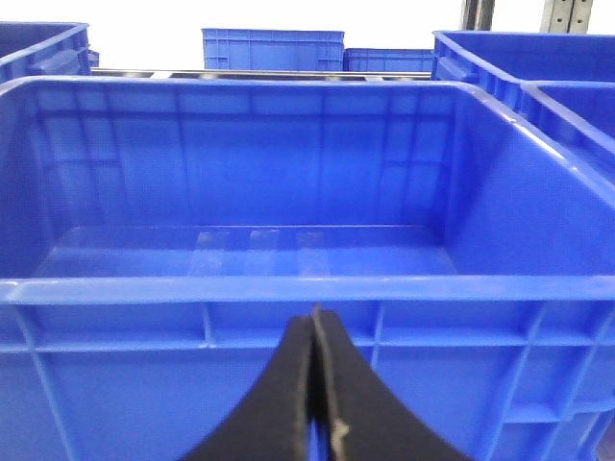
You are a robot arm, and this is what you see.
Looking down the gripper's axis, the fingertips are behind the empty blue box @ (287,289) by 5.4 centimeters.
